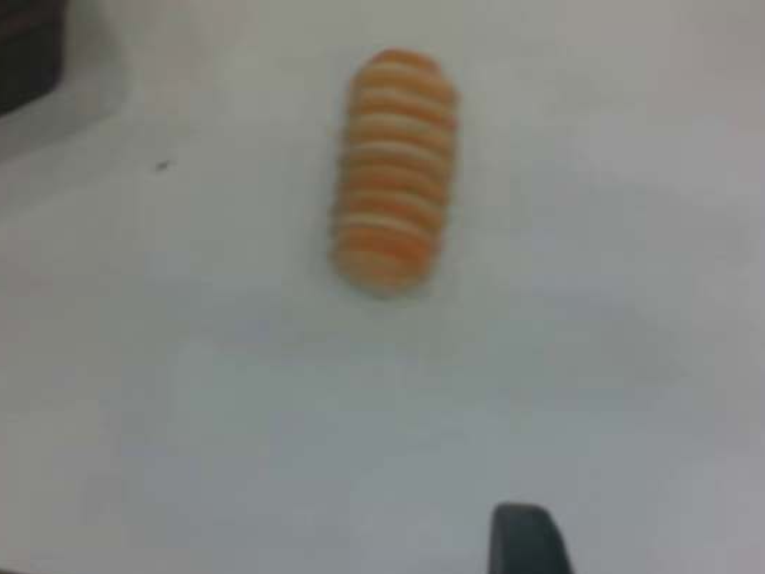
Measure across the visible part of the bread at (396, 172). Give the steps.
Actual span ≈ 6.2 cm
Edges: (338, 165), (451, 180)
Span in pixels = √((451 − 338)² + (180 − 165)²) = 114 px
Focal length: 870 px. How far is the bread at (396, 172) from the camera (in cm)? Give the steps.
Depth = focal length × actual span ÷ span in pixels = 870 × 6.2 ÷ 114 = 47.3 cm
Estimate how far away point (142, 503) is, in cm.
43.9
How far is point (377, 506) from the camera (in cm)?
43.0
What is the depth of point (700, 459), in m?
0.430
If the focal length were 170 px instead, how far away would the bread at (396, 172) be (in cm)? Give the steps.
Depth = focal length × actual span ÷ span in pixels = 170 × 6.2 ÷ 114 = 9.2 cm
